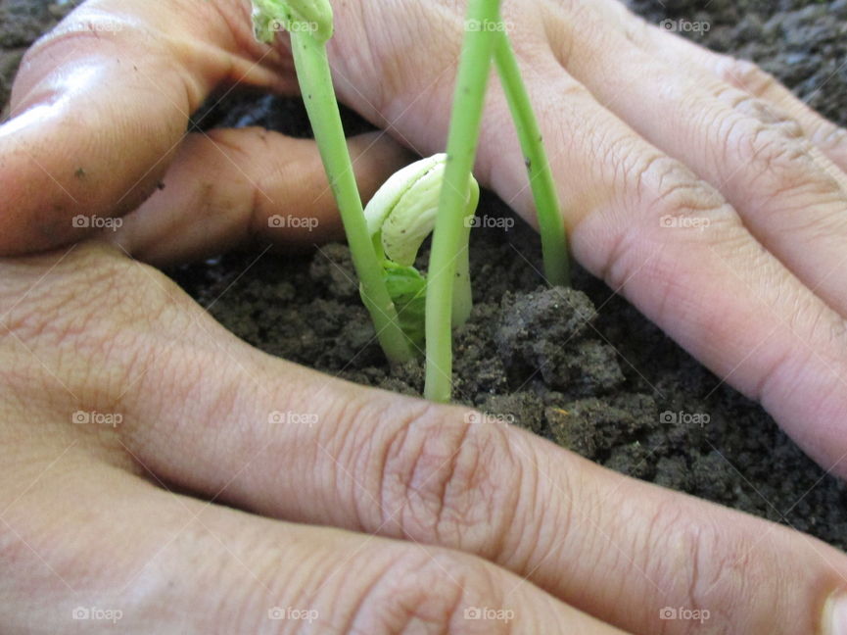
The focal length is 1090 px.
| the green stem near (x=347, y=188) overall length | 2 in |
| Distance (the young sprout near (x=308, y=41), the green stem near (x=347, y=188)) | 1 in |
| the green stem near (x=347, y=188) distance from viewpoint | 7 in |
